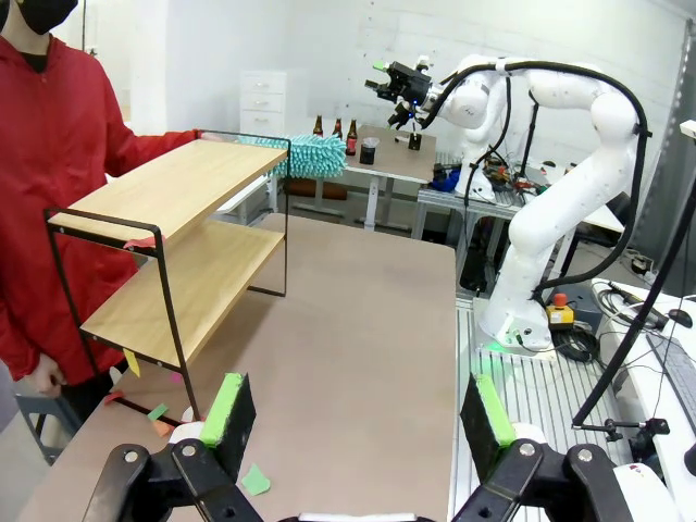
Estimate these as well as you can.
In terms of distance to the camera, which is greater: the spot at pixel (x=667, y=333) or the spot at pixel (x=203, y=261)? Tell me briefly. That would be the spot at pixel (x=667, y=333).
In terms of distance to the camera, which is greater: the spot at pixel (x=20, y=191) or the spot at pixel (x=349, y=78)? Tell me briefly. That would be the spot at pixel (x=349, y=78).
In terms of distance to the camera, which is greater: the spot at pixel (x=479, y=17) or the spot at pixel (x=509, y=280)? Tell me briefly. That would be the spot at pixel (x=479, y=17).
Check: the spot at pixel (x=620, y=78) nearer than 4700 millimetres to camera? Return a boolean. True
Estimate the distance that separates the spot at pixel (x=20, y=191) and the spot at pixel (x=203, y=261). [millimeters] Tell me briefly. Straight line: 358 millimetres.
